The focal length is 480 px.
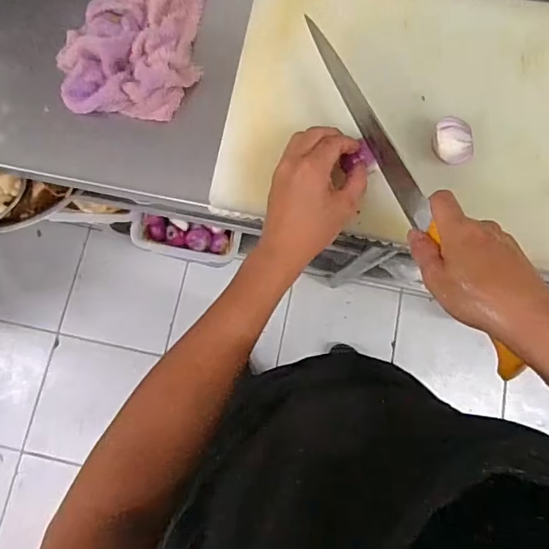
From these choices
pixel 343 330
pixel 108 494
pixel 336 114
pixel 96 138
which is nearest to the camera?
pixel 108 494

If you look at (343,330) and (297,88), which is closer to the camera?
(297,88)

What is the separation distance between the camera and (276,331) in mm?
1352

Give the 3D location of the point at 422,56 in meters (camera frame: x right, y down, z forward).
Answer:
(0.164, -0.243, 0.508)

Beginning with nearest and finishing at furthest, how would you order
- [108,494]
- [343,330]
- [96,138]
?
[108,494] → [96,138] → [343,330]

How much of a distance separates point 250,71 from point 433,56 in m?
0.204

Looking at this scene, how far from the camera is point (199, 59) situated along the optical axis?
1.713 ft

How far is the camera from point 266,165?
0.477 meters

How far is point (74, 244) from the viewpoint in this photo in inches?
53.78

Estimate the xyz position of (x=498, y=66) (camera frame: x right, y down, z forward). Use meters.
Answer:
(0.243, -0.228, 0.503)

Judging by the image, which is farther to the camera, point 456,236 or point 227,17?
point 227,17

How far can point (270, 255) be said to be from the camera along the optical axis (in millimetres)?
415

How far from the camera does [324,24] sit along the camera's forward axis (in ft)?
1.611

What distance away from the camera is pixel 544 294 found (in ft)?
1.173

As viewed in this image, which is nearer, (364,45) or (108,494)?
(108,494)

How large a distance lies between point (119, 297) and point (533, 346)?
4.104 ft

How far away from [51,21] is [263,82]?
0.911 feet

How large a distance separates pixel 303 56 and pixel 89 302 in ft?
3.652

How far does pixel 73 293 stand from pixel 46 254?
137mm

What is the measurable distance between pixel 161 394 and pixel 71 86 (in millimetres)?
350

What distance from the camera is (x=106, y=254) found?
1.398 metres

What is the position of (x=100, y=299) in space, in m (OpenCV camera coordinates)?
(-0.502, 0.062, 1.409)

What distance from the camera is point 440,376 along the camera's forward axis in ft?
4.642
